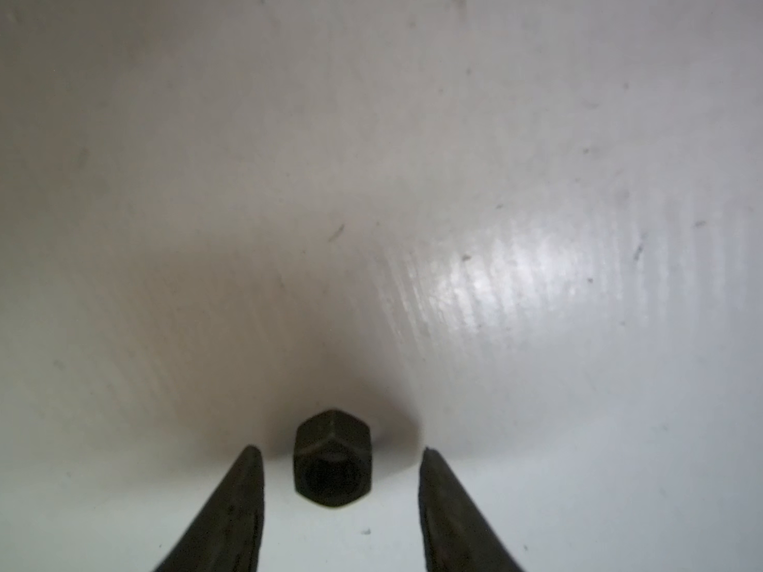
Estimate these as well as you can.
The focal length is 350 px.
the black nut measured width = 0.020 m
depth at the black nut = 0.089 m
